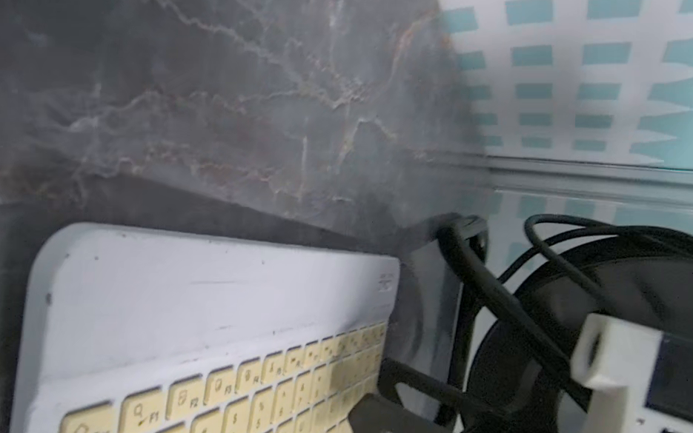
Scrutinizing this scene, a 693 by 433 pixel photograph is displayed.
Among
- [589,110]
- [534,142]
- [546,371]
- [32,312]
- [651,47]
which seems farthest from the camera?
[534,142]

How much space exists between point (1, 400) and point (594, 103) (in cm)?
50.0

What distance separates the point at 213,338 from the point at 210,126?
2.38 inches

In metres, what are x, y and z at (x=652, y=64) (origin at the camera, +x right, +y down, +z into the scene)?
(0.212, -0.099, 0.425)

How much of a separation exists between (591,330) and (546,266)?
0.153m

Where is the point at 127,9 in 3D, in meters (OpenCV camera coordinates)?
(-0.050, -0.044, 0.110)

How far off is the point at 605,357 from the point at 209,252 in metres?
0.199

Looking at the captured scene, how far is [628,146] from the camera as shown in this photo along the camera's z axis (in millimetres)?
553

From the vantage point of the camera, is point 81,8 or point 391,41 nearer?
point 81,8

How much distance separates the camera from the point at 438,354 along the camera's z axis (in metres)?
0.507

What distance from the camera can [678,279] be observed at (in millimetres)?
375

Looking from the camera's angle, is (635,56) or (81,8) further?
(635,56)

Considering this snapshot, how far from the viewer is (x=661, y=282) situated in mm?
378

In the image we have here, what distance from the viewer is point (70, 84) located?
0.321 feet

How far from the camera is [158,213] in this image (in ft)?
0.415

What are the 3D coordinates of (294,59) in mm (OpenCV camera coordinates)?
(-20, -52, 183)

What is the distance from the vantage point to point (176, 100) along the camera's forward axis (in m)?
0.128

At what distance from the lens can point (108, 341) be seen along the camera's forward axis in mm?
108

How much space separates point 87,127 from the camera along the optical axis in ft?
0.337

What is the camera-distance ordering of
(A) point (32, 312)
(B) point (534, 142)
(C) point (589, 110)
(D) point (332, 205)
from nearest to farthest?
1. (A) point (32, 312)
2. (D) point (332, 205)
3. (C) point (589, 110)
4. (B) point (534, 142)

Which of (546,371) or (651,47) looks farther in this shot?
(651,47)

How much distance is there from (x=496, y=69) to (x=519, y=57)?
0.91 inches

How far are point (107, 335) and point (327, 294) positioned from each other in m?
0.128
